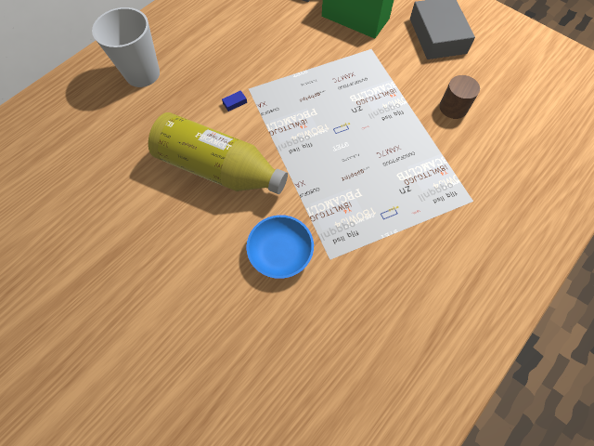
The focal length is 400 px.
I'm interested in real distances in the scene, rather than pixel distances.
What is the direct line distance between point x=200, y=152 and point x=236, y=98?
Approximately 14 cm
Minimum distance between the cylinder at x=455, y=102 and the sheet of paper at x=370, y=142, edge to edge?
Approximately 4 cm
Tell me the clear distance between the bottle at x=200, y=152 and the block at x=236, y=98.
Approximately 6 cm
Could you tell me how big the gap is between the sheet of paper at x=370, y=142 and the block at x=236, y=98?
Approximately 1 cm
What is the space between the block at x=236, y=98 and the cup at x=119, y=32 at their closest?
Approximately 11 cm
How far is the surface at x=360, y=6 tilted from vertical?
Approximately 0°
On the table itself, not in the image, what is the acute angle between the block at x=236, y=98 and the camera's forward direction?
Approximately 59°
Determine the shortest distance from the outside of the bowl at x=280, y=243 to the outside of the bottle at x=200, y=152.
Approximately 3 cm
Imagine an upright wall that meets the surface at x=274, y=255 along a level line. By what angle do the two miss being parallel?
Approximately 90°
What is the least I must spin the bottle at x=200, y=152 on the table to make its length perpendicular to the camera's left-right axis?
Approximately 65°
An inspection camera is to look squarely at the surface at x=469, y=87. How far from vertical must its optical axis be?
Approximately 0°
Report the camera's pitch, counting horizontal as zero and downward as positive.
Approximately 66°
